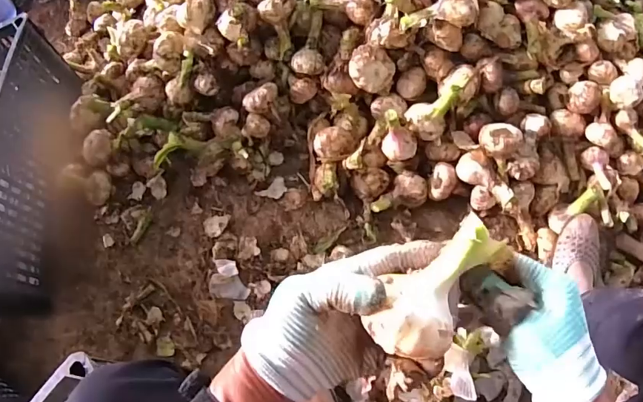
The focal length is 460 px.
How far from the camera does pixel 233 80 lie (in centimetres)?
66.1

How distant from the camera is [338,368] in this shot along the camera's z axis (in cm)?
27.7

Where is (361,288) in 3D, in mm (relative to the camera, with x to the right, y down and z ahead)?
(21, 46, 240)

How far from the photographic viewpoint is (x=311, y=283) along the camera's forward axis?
258 millimetres

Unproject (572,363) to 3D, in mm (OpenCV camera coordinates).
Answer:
(149, 96, 231)

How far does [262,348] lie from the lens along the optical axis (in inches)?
10.40

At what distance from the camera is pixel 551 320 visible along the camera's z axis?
244mm

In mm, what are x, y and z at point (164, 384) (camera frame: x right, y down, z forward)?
(-112, 116, 279)

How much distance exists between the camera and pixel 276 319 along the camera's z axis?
260 mm

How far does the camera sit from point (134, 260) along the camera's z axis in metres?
0.673

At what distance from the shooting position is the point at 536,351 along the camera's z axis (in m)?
0.241

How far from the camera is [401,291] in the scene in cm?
24.5
